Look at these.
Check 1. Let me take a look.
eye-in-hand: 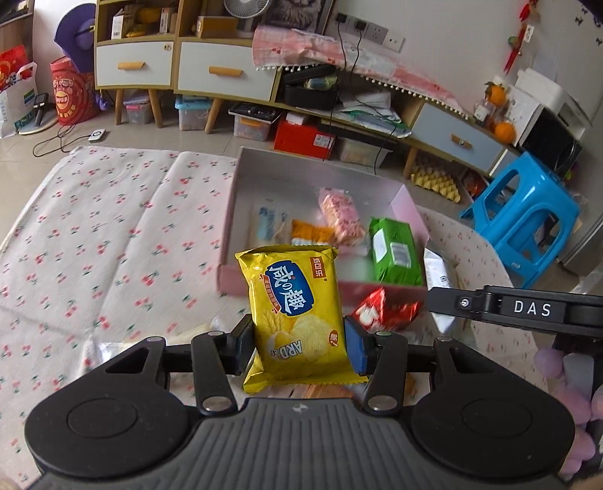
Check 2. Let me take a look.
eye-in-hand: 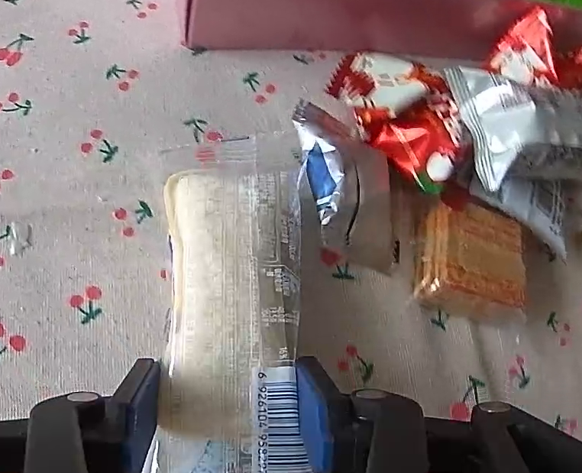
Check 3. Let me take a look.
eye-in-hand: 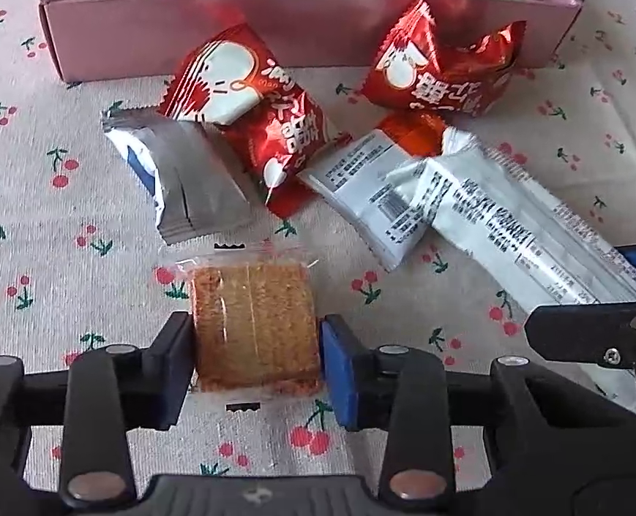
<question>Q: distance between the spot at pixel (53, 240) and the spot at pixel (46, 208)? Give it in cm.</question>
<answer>Best guess: 1.4 cm.</answer>
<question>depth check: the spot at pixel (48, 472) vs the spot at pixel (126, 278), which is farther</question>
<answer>It's the spot at pixel (126, 278).</answer>
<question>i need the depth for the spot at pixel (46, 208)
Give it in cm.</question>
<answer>About 18.1 cm from the camera.</answer>
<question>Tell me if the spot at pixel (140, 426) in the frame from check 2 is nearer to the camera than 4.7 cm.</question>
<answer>nope</answer>
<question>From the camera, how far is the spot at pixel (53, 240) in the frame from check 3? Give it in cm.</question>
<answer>17.7 cm.</answer>
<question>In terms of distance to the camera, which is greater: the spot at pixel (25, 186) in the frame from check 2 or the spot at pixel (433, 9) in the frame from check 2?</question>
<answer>The spot at pixel (433, 9) in the frame from check 2 is farther.</answer>
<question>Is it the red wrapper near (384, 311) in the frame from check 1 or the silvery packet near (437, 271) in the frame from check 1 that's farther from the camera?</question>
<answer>The red wrapper sits farther back.</answer>
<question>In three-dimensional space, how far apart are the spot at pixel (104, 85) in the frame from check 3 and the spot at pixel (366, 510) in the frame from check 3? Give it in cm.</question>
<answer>Straight line: 20.4 cm.</answer>
